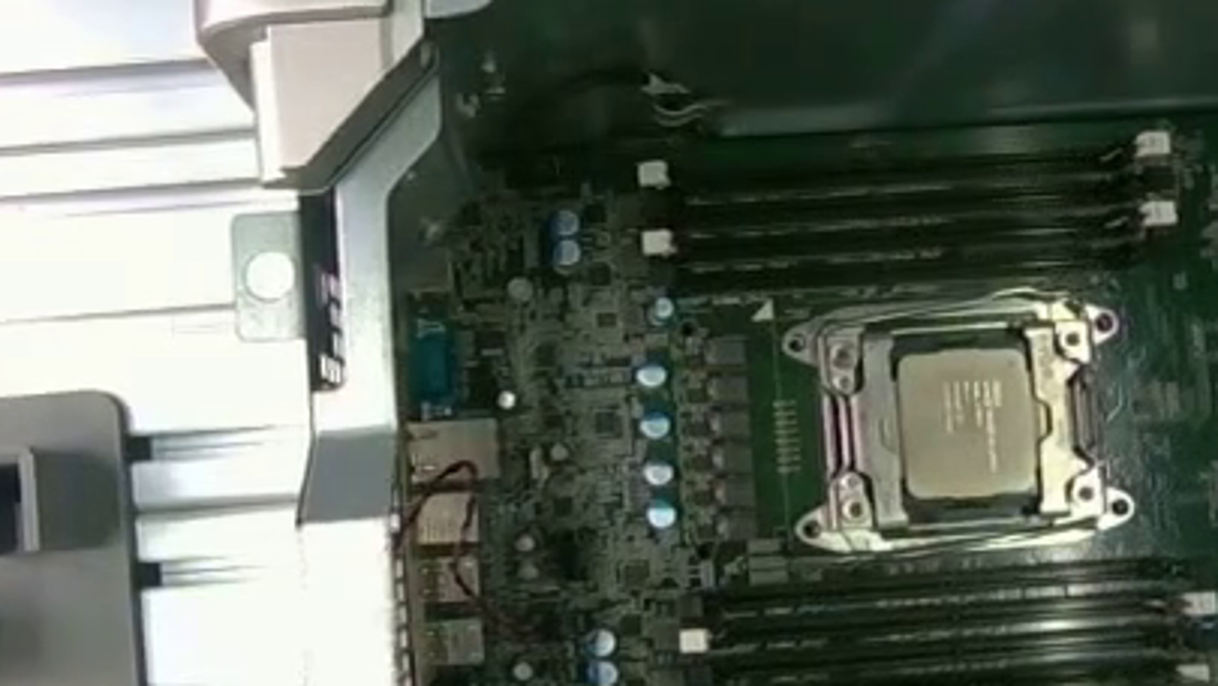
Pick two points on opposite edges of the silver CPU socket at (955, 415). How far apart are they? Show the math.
Actual span: about 7.4 cm
Edge pixels: (947, 301), (966, 547)
Span in pixels = sqrt((966 - 947)^2 + (547 - 301)^2) = 247 px
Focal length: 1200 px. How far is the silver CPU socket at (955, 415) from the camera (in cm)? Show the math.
Depth = focal length * actual span / span in pixels = 1200 * 7.4 / 247 = 36.0 cm
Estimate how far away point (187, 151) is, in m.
0.378
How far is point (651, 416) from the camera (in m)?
0.350
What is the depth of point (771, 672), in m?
0.353
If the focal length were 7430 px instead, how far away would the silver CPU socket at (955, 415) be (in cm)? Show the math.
Depth = focal length * actual span / span in pixels = 7430 * 7.4 / 247 = 222.6 cm
